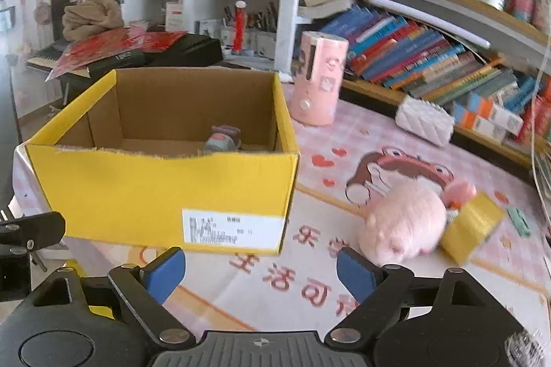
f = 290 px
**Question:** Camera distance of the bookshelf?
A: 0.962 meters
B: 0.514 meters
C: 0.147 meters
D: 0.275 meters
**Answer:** B: 0.514 meters

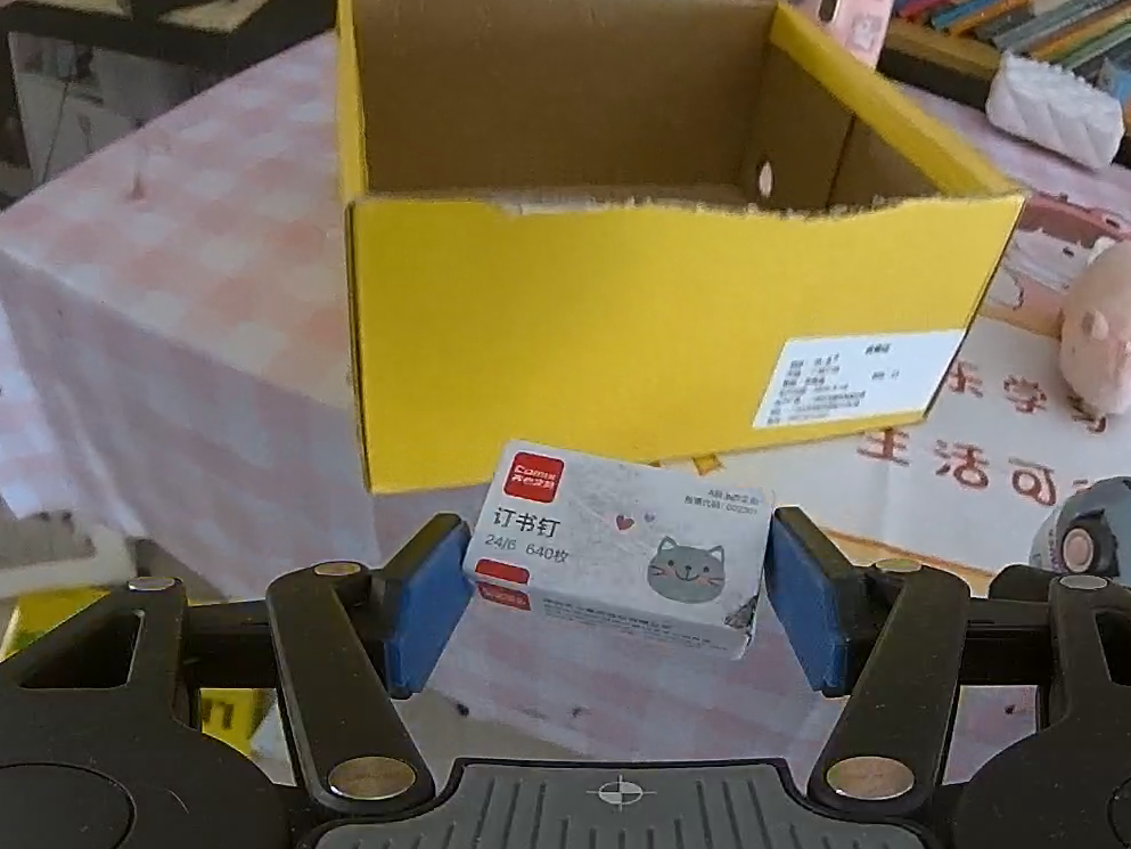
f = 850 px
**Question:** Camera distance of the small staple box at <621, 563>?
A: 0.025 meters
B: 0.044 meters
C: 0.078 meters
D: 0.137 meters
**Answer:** D: 0.137 meters

